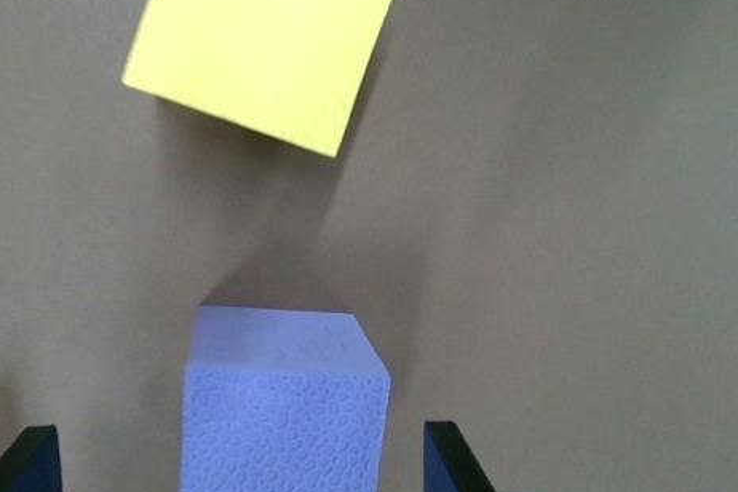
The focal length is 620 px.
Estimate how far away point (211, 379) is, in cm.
17.0
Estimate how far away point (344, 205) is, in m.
0.230
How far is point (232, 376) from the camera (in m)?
0.170
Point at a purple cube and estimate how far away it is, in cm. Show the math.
Location: (280, 432)
Endpoints: (182, 429), (383, 440)
Apparent size = sqrt((383 - 182)**2 + (440 - 429)**2) = 201 px
Actual size ~ 5.7 cm
Distance = focal length * actual size / apparent size = 620 * 5.7 / 201 = 17.6 cm
